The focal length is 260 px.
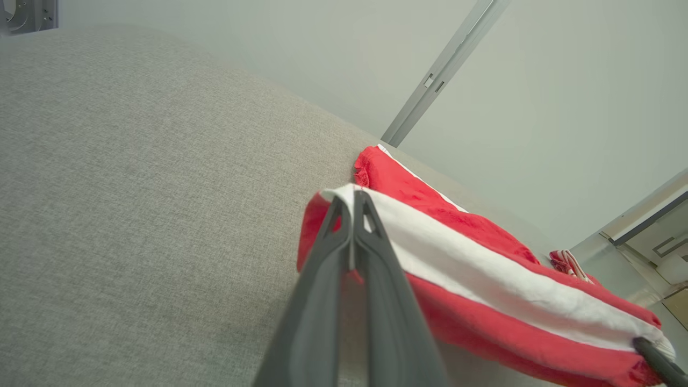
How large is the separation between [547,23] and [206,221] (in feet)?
2.52

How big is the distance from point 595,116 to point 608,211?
39.9 centimetres

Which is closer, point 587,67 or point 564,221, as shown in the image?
point 587,67

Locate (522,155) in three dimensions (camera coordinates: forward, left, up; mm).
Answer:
(750, -516, 86)

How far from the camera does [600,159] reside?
29.46 inches

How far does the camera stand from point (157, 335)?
137mm

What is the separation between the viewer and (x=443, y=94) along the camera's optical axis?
66.1 centimetres

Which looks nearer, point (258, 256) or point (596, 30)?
point (258, 256)

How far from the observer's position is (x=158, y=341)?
0.14 m

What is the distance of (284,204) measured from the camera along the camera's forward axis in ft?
0.79

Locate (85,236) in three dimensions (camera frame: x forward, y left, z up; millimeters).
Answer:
(147, 151, -30)

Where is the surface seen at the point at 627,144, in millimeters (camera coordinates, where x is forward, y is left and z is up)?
(717, -816, 116)

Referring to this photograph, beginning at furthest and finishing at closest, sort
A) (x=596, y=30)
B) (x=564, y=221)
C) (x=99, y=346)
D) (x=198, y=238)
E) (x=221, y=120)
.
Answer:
(x=564, y=221) > (x=596, y=30) > (x=221, y=120) > (x=198, y=238) > (x=99, y=346)

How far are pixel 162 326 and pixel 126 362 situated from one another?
0.83 inches

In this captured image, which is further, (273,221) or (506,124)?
(506,124)

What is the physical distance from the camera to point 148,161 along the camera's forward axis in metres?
0.20

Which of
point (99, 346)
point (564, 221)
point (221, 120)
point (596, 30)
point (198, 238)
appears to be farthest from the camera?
point (564, 221)

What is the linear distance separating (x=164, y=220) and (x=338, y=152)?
22.7cm

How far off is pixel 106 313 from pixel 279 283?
0.320 feet

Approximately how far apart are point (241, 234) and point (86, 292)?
91 mm

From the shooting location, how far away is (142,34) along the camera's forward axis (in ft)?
1.07

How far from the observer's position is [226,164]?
0.780 ft

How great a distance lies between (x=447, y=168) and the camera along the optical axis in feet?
2.58
